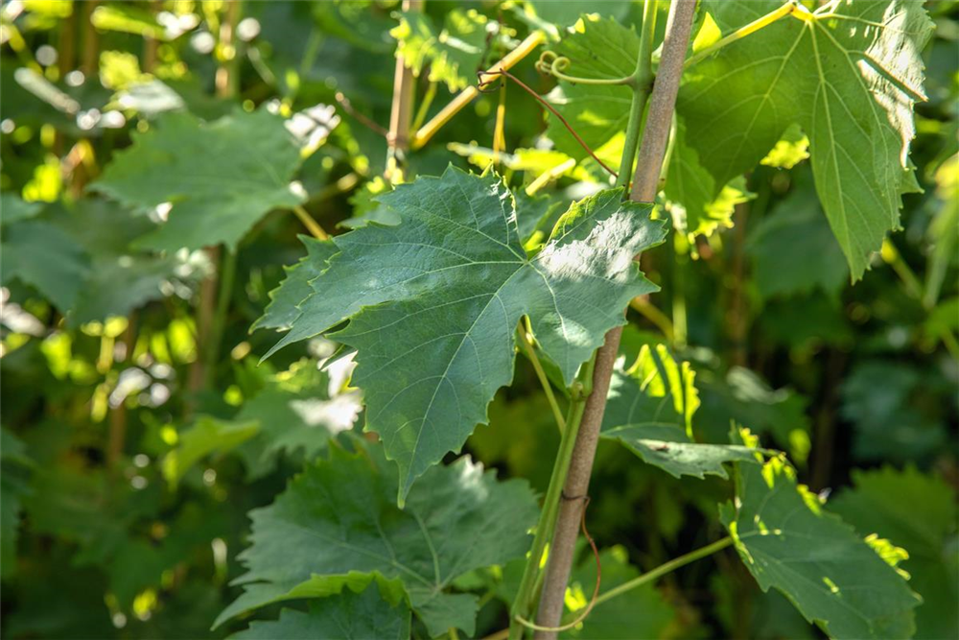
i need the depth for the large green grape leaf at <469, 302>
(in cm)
About 53.0 cm.

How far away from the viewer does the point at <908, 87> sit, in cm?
Roughly 54.1 cm.

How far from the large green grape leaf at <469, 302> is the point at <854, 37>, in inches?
Around 7.0 in, point to point.

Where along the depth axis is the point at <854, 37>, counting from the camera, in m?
Somewhere near 0.564 m.

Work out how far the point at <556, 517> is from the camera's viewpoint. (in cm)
Approximately 60.3 cm.

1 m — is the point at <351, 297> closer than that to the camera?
yes

